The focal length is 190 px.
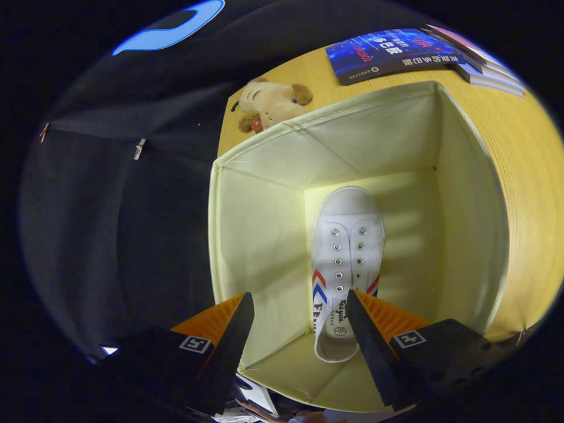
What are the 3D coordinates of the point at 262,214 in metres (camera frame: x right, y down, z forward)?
(-0.022, 0.003, 0.217)

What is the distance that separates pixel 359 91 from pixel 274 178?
0.254 metres

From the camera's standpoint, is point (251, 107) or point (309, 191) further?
point (251, 107)

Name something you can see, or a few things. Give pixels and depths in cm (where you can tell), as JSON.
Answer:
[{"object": "blue book", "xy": [389, 54]}, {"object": "wooden table", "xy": [530, 176]}, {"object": "tan plush dog", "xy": [272, 104], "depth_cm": 31.4}, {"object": "open cream fabric storage box", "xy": [266, 223], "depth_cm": 22.0}]

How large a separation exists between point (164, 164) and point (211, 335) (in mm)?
840

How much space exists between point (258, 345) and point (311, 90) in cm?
52.1

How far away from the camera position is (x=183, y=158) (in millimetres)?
755

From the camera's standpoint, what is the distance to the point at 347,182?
9.77 inches

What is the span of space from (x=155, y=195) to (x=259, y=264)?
0.704 meters

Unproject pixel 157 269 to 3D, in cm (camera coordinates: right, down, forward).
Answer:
(-51.8, 26.1, 63.9)

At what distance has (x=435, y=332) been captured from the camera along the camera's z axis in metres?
0.050

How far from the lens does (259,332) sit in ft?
0.592

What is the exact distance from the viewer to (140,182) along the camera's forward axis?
24.84 inches

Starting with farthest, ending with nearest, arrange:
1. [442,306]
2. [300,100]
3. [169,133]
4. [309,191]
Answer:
[169,133], [300,100], [309,191], [442,306]

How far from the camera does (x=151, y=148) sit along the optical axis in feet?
2.161

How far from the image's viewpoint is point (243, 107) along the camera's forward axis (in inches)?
15.84

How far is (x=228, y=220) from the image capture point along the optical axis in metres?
0.181

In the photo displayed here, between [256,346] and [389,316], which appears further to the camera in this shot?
[256,346]
